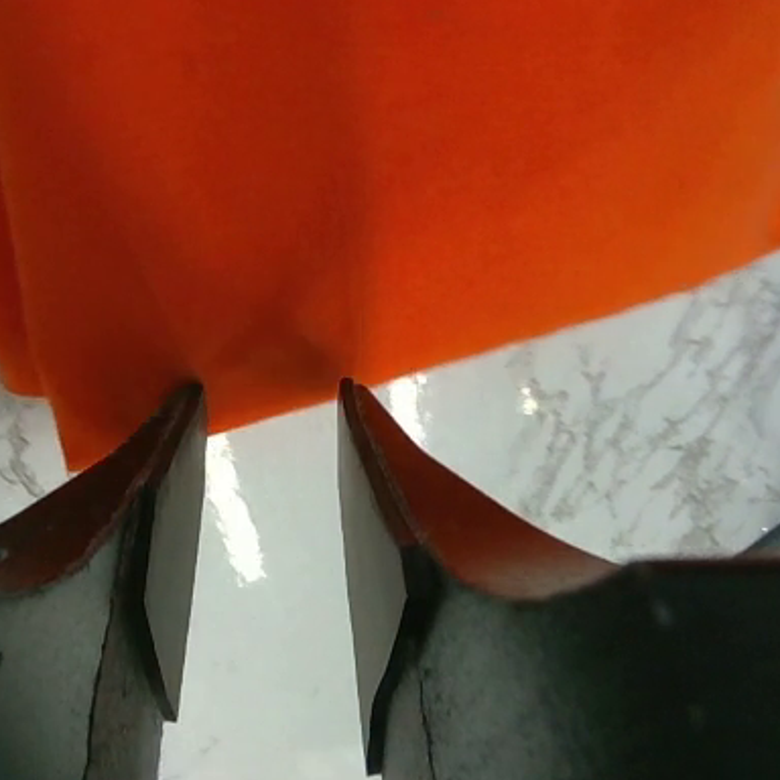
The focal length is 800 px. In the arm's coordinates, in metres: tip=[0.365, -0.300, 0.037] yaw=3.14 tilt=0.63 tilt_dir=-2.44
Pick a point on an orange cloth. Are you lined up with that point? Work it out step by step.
Orange cloth: pixel (319, 98)
Going straight down, the gripper lands at: (238, 375)
Error right in the image ≈ 0.017 m
Error up in the image ≈ 0.053 m
Image right, in the arm's axes = (cos(yaw), sin(yaw)) = (cos(3.14), sin(3.14)) = (-1.000, 0.002)
Image up, in the arm's axes = (-sin(yaw), cos(yaw)) = (-0.002, -1.000)
Move = error right · image right + error up · image up = 0.017 · (-1.000, 0.002) + 0.053 · (-0.002, -1.000) = (-0.017, -0.053) m
Goal = tip + move = (0.365, -0.300) + (-0.017, -0.053) = (0.348, -0.353) m
Distance to move = √((-0.017)² + (-0.053)²) = 0.056 m
Lined up (within 0.02 m)? 0.056 ≥ 0.02, so no
